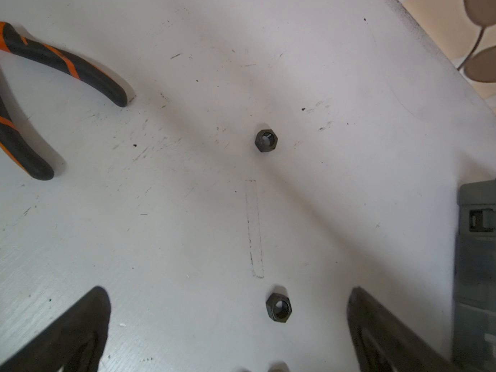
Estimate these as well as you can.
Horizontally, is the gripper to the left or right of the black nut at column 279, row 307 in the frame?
left
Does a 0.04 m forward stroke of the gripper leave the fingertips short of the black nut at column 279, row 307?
yes
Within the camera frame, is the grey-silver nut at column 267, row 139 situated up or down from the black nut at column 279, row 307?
up
